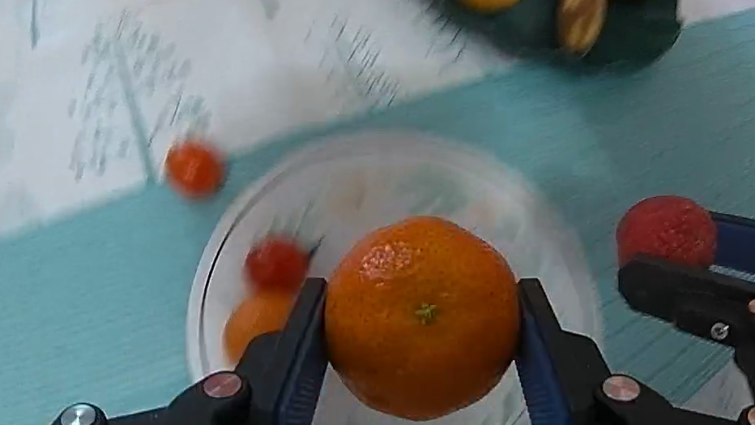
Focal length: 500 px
Moving the mandarin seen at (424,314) horizontally to reach the green plate seen at (644,28): right or left?
a. right
b. left
a.
Does the mandarin have to move farther from or closer to the camera to get to the green plate seen at (644,28)?
a. farther
b. closer
a.
The mandarin wider than 2 cm?
a. Yes
b. No
a.
Which vertical direction in the frame gets the green plate seen at (644,28) over to the mandarin?
a. down
b. up
a.
